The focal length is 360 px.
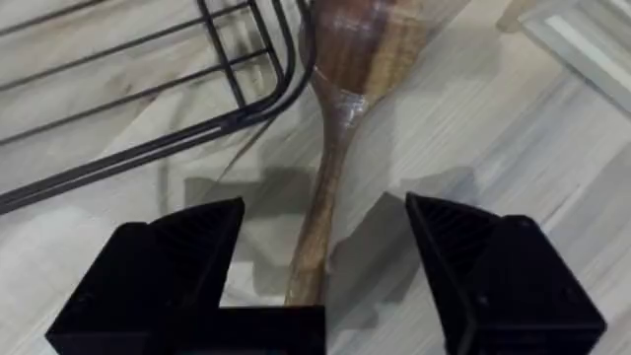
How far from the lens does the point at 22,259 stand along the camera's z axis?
21.5 cm

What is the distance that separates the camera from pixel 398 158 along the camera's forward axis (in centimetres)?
22.9

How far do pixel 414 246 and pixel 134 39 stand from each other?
212mm

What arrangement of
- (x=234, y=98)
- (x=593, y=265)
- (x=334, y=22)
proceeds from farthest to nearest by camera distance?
1. (x=593, y=265)
2. (x=234, y=98)
3. (x=334, y=22)

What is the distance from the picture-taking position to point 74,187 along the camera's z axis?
21.2cm

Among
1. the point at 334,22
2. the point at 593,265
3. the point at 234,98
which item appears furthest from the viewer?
the point at 593,265

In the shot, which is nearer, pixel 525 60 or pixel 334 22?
pixel 334 22

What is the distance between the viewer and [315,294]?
0.22 meters

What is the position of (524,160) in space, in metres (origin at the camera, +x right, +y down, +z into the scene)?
(0.133, -0.008, 0.235)

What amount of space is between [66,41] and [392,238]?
22.8 cm

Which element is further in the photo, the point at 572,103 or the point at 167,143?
the point at 572,103

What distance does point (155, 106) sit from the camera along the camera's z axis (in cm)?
21.4

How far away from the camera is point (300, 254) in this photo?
0.22m

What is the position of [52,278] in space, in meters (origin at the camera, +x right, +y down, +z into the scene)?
(-0.161, 0.064, 0.217)

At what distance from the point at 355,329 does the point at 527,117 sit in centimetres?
17.7

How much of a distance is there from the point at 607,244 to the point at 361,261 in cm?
16.8

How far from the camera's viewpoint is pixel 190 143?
215 mm

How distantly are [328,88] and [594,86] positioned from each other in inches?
6.90

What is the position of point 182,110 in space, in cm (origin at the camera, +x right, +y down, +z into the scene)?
(-8.2, -3.7, 21.6)

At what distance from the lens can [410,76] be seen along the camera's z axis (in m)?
0.23

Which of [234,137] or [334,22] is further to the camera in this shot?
[234,137]

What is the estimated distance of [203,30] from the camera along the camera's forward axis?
21.4cm

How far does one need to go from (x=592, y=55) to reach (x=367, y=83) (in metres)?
0.14
